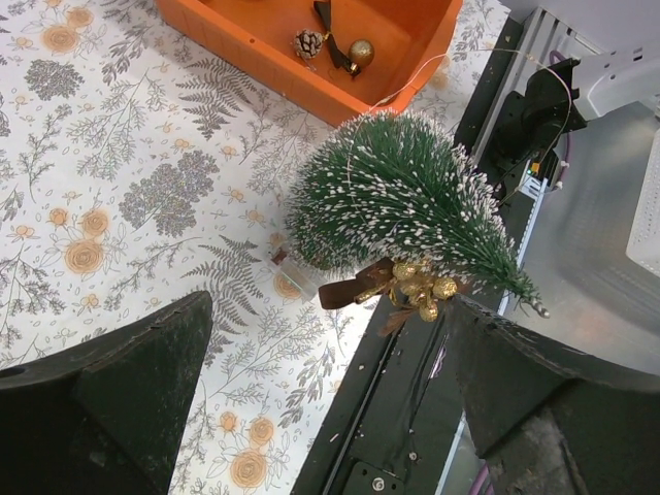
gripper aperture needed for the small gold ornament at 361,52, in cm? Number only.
3.4
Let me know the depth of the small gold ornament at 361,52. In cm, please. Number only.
57.1
